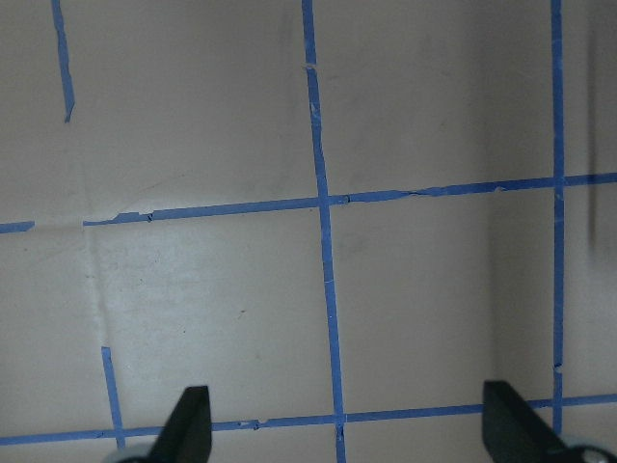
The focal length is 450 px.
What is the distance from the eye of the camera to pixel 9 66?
0.44m

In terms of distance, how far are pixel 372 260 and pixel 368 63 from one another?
0.20 metres

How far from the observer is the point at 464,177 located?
0.45 metres

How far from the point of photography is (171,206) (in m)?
0.46

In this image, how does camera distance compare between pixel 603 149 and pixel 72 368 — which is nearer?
pixel 603 149

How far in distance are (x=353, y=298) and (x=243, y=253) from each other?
124 mm

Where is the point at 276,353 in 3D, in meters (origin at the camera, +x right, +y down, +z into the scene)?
(-0.037, 0.130, 0.479)

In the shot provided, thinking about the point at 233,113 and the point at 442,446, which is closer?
the point at 233,113

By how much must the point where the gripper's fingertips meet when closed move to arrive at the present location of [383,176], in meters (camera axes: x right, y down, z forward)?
(0.061, -0.113, 0.288)

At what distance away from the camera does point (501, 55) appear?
0.43 meters

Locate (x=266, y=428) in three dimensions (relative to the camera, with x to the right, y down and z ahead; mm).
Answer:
(-48, 216, 492)

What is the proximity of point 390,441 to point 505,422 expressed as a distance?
0.41m

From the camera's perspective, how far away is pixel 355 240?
0.46 meters

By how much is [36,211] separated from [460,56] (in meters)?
0.45

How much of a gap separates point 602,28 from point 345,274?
34.2 cm

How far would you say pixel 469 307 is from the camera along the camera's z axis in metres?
0.47

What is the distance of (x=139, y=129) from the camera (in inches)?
17.56

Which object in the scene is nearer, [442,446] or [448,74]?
[448,74]

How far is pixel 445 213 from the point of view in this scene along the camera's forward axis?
453mm

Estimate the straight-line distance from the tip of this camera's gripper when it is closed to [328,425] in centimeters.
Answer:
36.4

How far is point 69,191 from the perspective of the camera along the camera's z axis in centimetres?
45.6

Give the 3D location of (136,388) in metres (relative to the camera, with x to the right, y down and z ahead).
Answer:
(-0.189, 0.170, 0.487)

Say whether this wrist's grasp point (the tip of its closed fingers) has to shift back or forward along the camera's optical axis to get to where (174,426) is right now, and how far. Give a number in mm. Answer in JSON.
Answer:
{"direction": "back", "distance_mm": 41}

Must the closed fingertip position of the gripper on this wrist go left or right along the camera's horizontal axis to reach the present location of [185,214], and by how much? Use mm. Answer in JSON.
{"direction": "left", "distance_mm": 139}

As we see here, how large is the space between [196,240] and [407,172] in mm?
225
